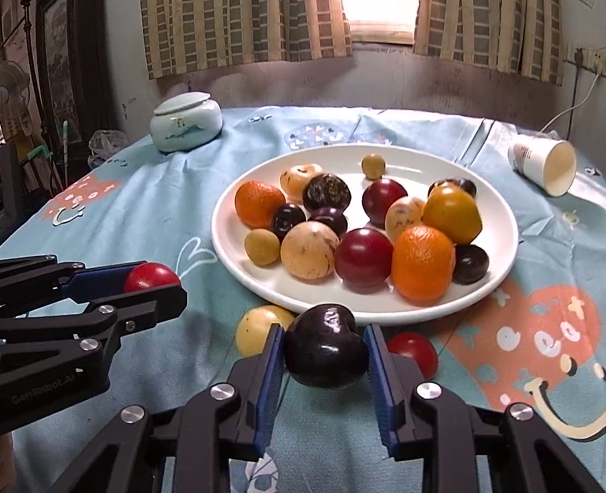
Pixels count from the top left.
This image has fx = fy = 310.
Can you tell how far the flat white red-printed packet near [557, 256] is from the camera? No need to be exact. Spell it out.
no flat white red-printed packet visible

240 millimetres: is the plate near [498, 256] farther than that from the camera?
no

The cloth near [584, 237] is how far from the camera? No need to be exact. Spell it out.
two hundred seventeen millimetres

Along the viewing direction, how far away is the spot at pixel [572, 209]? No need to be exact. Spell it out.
two hundred fifty-nine millimetres

